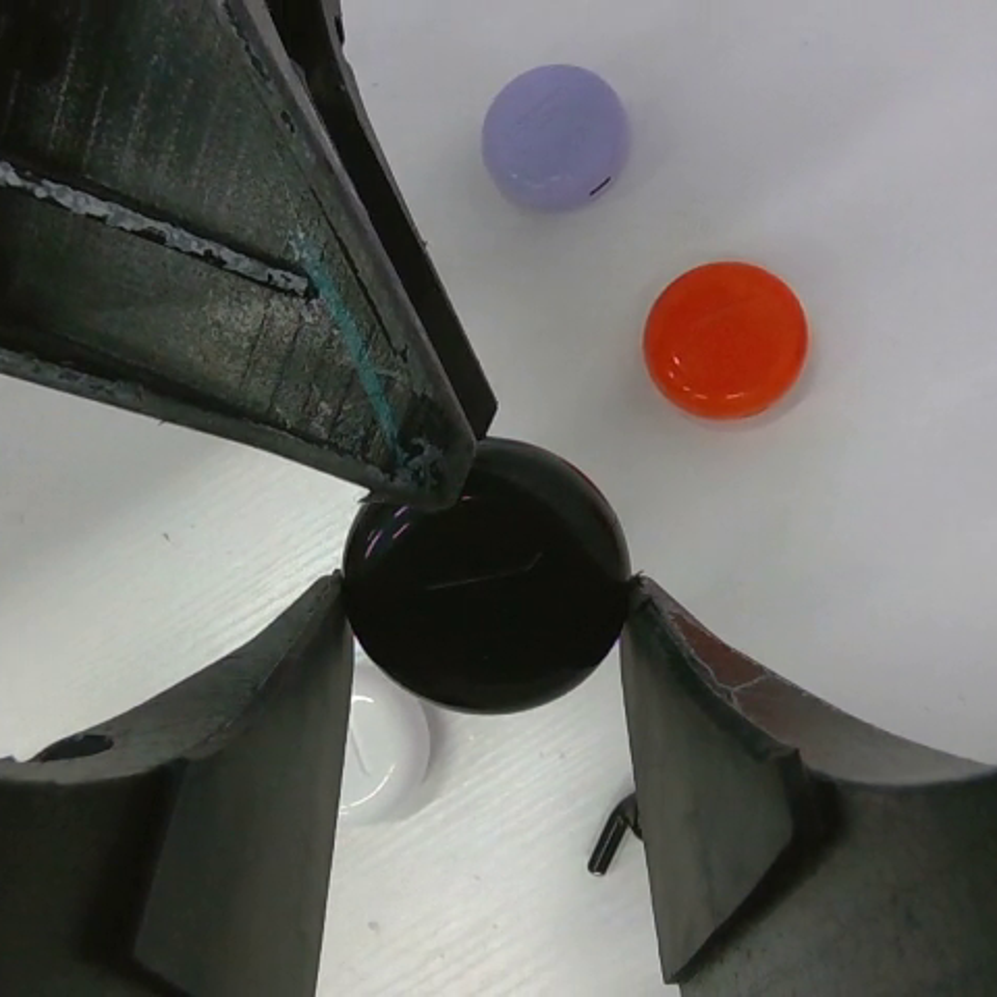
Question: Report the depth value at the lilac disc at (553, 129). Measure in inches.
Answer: about 10.4 in

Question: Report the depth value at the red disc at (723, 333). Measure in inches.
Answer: about 9.5 in

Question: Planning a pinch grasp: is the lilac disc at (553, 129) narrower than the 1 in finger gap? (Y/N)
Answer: N

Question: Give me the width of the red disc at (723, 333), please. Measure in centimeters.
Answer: about 4.7 cm

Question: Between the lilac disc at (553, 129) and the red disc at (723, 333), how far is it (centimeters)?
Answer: about 8.9 cm

